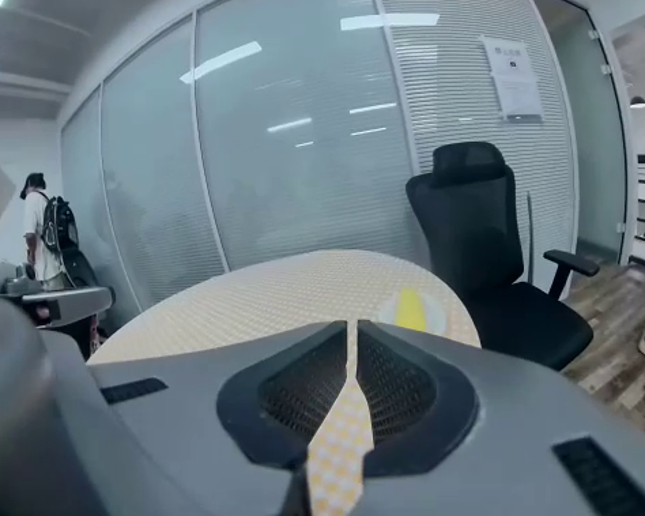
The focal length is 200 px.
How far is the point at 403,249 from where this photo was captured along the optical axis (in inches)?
39.01

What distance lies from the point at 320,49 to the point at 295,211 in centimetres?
83.5

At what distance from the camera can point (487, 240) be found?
71.2 cm

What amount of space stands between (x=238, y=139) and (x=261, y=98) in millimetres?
239

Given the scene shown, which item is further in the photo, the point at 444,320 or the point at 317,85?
the point at 317,85

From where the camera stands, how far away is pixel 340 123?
822 mm

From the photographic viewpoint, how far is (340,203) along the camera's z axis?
0.96 m

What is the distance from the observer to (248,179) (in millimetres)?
985

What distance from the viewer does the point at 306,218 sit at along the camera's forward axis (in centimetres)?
100.9

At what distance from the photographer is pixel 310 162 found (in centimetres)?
91.0

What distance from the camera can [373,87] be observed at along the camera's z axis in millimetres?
735

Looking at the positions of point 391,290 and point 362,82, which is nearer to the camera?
point 391,290

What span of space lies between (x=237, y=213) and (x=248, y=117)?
1.631 feet

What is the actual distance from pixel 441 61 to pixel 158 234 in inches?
75.76

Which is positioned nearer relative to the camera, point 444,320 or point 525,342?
point 444,320

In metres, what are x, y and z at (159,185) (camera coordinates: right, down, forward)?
(-1.024, -0.399, 1.079)

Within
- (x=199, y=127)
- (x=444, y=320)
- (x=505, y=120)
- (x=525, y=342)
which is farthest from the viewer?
(x=199, y=127)

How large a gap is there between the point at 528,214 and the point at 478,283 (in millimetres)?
483

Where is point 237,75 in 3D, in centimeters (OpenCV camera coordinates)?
(-48.6, -92.2, 80.1)

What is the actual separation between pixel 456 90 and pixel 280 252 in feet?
4.02

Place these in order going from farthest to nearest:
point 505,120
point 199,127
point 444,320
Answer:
point 199,127 > point 505,120 > point 444,320

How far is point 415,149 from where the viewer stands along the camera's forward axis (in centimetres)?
79.7

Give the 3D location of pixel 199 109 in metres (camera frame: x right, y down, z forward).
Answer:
(-0.716, -0.779, 0.890)
